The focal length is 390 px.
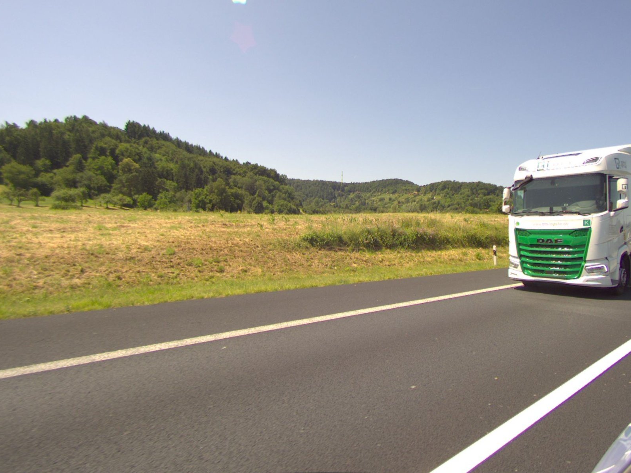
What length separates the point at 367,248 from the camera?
62.2 feet

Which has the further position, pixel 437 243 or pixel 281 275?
pixel 437 243

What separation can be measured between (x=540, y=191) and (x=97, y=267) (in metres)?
13.5

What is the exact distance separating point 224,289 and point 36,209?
1530cm

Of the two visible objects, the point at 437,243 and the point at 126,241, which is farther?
the point at 437,243

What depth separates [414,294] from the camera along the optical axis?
9439 mm

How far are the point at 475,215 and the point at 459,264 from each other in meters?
21.5

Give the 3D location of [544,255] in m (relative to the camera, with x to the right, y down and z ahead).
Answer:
(6.01, 0.48, 10.13)

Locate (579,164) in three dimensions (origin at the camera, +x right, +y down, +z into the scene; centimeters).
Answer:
(665, -173, 962)

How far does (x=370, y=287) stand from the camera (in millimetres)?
10744

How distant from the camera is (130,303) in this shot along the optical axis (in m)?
8.14

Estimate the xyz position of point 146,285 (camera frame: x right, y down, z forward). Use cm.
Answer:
(-450, 127, 1060)

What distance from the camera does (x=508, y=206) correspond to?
11358 mm

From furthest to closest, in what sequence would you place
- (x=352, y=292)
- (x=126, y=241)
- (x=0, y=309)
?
1. (x=126, y=241)
2. (x=352, y=292)
3. (x=0, y=309)

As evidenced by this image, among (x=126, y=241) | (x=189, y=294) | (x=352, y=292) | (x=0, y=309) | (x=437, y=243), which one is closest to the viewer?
(x=0, y=309)

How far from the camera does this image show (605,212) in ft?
30.0

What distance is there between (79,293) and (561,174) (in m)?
12.5

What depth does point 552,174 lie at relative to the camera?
399 inches

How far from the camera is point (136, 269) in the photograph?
39.2 feet

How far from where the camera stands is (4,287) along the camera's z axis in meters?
9.58

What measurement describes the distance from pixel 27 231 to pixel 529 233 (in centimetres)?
1594

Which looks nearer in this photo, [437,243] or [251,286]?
[251,286]

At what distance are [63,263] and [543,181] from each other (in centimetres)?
1354
